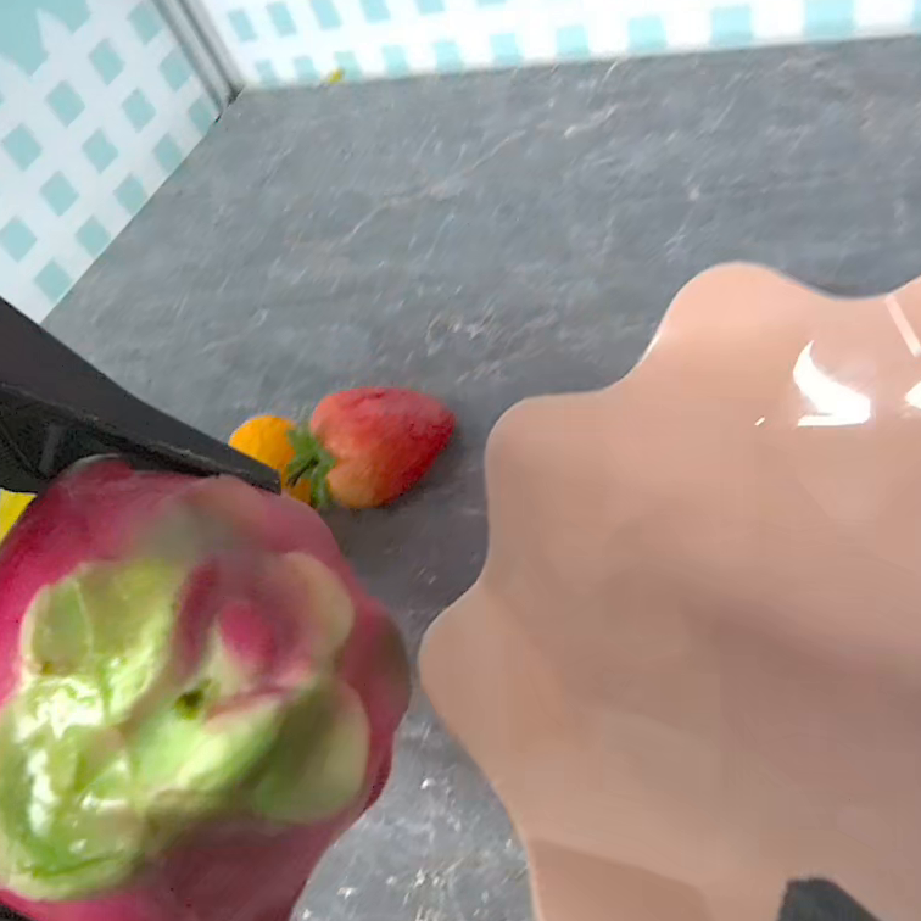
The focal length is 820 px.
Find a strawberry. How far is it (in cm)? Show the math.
Location: (372, 444)
Opposite edges: (315, 408), (415, 483)
Size in the image = √((415 − 315)² + (483 − 408)²) = 125 px
Actual size ≈ 6.0 cm
Depth = focal length × actual size ÷ size in the image = 820 × 6.0 ÷ 125 = 39.4 cm
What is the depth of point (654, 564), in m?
0.32
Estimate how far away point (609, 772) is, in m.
0.27
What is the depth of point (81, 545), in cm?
13.3
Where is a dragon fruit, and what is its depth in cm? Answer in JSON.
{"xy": [135, 743], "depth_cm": 11.6}
